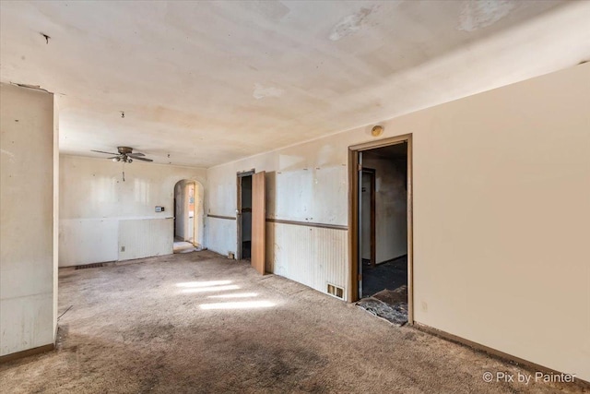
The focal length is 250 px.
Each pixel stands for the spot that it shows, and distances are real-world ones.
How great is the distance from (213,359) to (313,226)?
87.8 inches

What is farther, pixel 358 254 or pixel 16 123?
pixel 358 254

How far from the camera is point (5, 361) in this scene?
2.09 metres

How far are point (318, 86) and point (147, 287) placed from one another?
3.93m

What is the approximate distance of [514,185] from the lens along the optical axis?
2.08 metres

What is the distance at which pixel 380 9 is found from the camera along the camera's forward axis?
4.13ft

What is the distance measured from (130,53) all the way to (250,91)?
890 millimetres

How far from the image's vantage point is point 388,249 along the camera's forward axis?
217 inches

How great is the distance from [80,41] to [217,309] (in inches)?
114

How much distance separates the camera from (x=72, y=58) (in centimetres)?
169

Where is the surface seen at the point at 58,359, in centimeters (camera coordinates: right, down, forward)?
(-201, 138, 213)

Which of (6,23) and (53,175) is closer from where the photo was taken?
(6,23)

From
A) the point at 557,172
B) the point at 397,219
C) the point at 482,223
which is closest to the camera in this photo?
the point at 557,172

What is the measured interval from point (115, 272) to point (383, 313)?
484 cm

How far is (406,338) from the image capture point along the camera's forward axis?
2469 mm

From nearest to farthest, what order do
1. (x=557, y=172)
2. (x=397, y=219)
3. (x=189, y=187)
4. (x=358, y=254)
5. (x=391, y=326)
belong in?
(x=557, y=172) → (x=391, y=326) → (x=358, y=254) → (x=397, y=219) → (x=189, y=187)

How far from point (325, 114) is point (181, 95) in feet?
4.89

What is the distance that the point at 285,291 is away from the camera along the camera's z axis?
3818 millimetres

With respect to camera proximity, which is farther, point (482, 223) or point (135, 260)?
point (135, 260)

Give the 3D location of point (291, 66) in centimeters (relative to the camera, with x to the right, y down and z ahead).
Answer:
(-2, -93, 179)

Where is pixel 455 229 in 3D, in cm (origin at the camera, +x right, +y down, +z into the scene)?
(154, 31, 240)

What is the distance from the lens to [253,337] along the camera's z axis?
250 cm

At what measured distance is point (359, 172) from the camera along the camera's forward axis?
11.3ft
